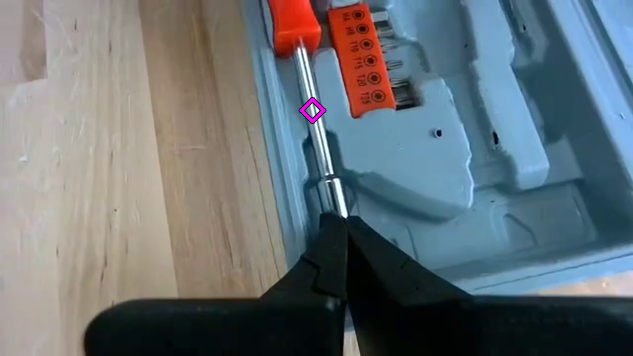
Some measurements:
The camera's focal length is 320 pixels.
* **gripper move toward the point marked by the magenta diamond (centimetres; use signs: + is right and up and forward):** -1, +4, +1
